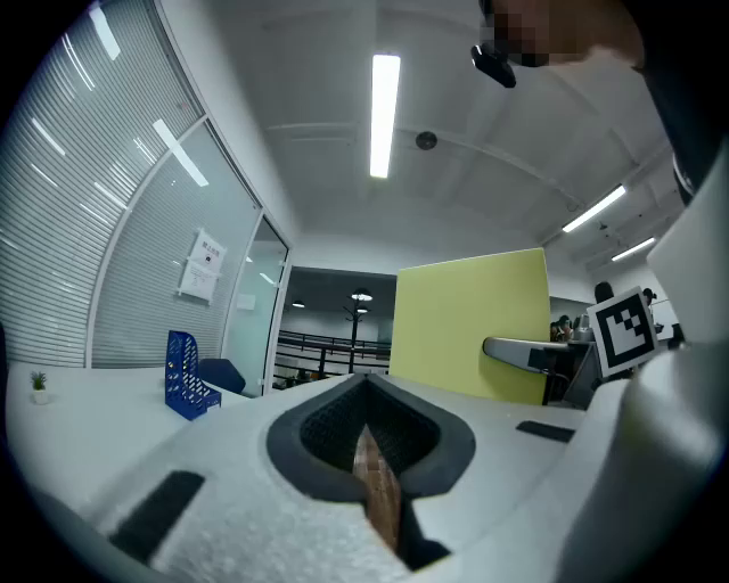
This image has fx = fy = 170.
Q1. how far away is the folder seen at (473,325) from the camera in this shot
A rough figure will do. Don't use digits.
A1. Twenty-one centimetres.

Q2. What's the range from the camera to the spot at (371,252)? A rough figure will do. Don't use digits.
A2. Two hundred seventy-nine centimetres.

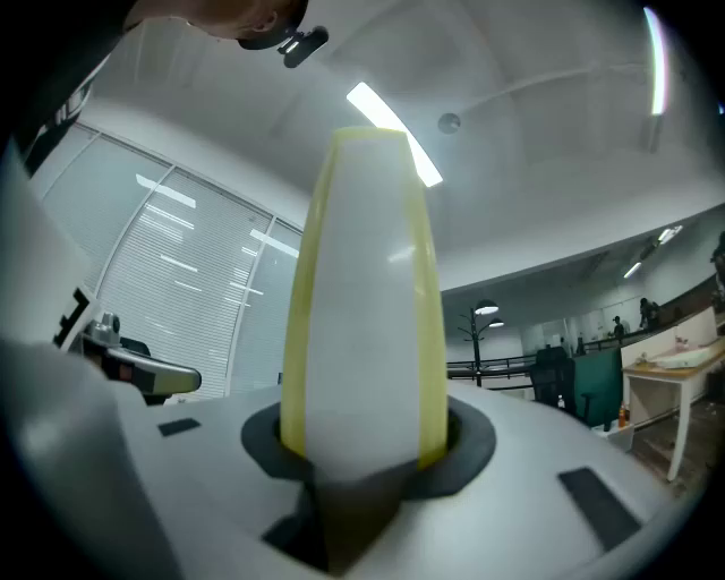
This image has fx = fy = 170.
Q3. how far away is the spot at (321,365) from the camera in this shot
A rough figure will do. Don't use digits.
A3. Six centimetres.

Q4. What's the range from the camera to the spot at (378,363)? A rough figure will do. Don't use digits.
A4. Six centimetres.

